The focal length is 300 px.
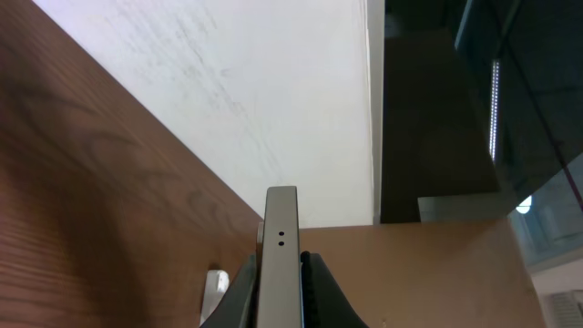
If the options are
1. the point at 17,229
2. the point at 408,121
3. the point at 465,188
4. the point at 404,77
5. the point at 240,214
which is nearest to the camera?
the point at 17,229

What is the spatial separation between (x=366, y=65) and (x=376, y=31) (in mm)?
51

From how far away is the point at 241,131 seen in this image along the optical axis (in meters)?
0.538

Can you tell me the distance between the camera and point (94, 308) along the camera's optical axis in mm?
357

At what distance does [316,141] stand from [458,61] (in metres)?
0.273

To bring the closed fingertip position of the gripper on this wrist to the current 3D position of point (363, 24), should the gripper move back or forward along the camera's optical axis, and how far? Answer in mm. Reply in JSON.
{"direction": "forward", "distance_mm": 247}

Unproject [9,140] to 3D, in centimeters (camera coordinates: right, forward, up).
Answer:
(-27.7, 28.6, 2.3)

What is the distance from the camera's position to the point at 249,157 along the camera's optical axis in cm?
62.0

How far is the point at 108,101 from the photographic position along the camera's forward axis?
16.01 inches

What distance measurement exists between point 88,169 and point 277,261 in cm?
38.4

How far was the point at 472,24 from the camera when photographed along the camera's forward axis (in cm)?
42.9

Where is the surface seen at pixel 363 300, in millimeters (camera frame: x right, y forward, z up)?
(211, 887, -408)

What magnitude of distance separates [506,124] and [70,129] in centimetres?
78.3

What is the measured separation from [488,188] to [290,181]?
638 mm

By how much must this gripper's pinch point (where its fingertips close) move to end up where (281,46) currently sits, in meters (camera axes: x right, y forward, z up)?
(-0.014, 0.276, 0.181)

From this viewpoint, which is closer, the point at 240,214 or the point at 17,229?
the point at 17,229

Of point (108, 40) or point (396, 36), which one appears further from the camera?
point (396, 36)

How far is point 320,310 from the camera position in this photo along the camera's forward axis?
0.062m

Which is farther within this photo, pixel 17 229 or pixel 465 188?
pixel 465 188

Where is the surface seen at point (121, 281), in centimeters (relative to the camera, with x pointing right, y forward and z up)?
(-23.6, 40.1, -15.9)

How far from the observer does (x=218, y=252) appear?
2.214ft

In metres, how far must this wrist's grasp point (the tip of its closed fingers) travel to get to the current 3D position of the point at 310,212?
0.840

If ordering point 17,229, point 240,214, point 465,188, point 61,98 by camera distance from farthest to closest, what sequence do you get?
point 465,188 > point 240,214 > point 61,98 > point 17,229

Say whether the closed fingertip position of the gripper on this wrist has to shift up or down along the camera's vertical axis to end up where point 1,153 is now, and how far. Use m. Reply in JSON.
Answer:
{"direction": "up", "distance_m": 0.044}

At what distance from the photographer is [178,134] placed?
21.72 inches

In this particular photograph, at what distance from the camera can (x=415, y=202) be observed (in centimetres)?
98.4

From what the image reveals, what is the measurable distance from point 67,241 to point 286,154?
383 millimetres
